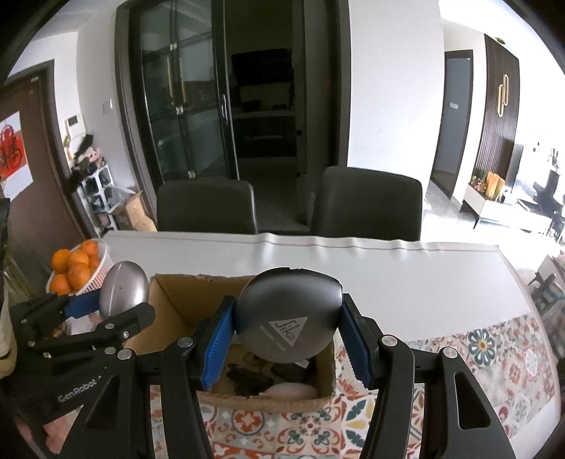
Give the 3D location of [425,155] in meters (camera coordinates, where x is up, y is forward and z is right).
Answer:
(0.563, 1.107, 0.895)

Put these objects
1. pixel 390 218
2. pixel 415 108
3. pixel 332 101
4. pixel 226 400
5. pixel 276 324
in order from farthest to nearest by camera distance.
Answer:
pixel 332 101
pixel 415 108
pixel 390 218
pixel 226 400
pixel 276 324

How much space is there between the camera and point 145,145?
1.303 meters

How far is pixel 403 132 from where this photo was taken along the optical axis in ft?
3.418

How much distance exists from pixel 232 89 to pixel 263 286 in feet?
10.710

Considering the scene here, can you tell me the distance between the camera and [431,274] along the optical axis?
43.9 cm

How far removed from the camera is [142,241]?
1.911 feet

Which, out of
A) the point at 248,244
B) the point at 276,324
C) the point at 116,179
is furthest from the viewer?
the point at 116,179

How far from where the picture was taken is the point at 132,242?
57.8 centimetres

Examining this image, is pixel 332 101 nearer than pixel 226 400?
No

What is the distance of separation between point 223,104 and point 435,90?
131.7 centimetres

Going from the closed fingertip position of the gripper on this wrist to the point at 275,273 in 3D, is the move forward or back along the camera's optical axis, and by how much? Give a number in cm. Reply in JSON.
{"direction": "back", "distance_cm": 2.3}

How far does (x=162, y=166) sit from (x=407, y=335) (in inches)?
71.76

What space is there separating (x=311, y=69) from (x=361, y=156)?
66.3 cm

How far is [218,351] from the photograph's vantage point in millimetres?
77

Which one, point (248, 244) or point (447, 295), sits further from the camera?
point (248, 244)

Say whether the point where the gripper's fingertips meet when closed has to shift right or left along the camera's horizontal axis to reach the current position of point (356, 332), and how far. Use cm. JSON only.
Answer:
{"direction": "right", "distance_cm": 2.7}

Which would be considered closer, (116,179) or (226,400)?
(226,400)

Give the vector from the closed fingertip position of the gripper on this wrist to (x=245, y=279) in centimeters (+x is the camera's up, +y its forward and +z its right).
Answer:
(-0.8, 13.6, -5.1)

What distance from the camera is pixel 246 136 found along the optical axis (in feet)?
9.490

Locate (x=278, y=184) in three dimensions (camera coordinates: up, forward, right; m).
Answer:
(0.670, 2.428, -0.089)

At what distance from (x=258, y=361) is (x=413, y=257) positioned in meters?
0.438

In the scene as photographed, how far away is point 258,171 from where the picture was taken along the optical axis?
2.777m

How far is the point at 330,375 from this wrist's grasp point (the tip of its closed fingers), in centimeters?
10.8

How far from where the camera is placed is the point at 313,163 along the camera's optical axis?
1.481 metres

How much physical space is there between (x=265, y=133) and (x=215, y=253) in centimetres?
282.3

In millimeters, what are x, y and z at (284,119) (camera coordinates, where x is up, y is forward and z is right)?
(1732, 2693, -25)
